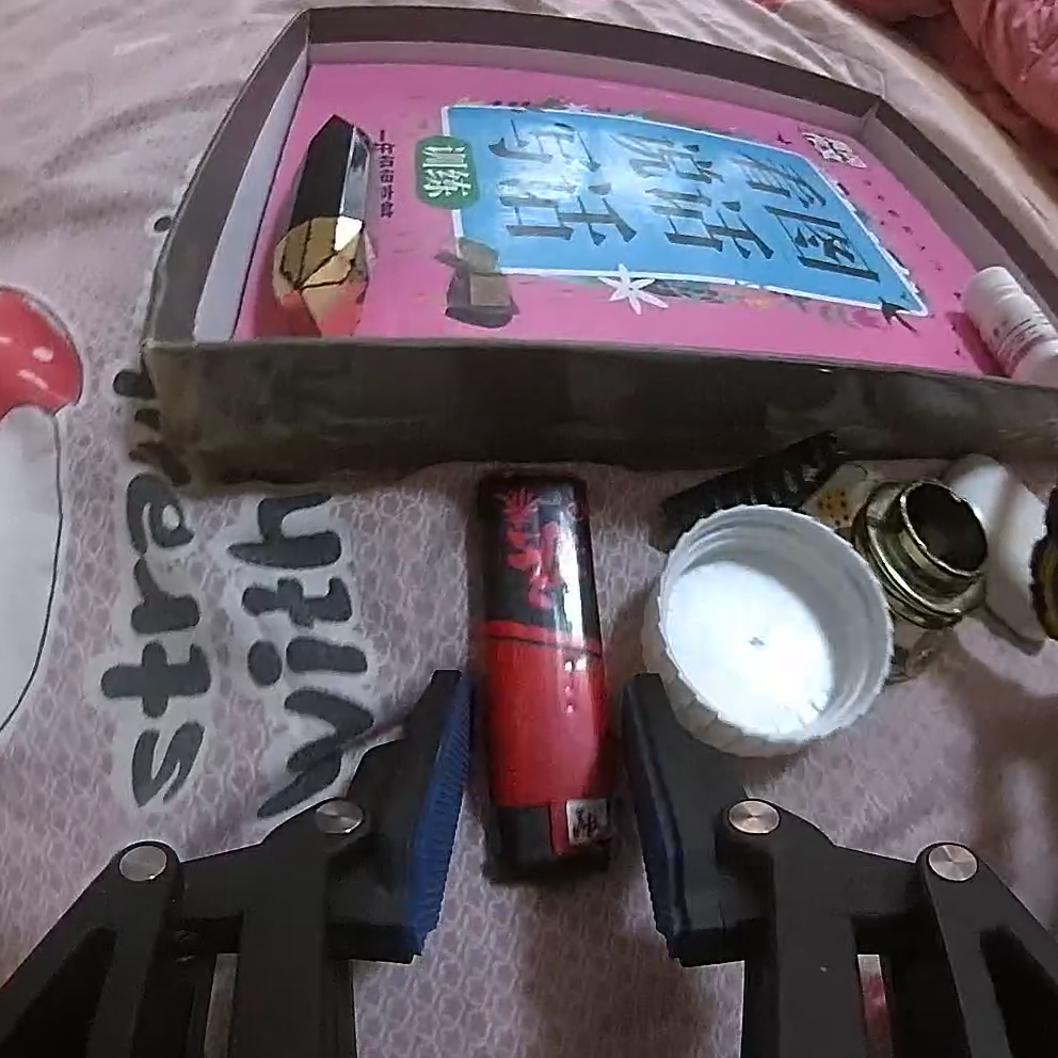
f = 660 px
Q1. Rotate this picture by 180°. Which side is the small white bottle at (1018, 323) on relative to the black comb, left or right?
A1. left

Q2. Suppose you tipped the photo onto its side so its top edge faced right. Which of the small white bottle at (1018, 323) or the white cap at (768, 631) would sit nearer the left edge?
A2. the white cap

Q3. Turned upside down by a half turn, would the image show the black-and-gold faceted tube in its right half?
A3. yes

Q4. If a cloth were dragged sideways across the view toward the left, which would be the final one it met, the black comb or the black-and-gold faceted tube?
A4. the black-and-gold faceted tube

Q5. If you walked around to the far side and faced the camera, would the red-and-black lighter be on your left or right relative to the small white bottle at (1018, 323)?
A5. right

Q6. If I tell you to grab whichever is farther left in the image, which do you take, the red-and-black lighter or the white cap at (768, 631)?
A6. the red-and-black lighter

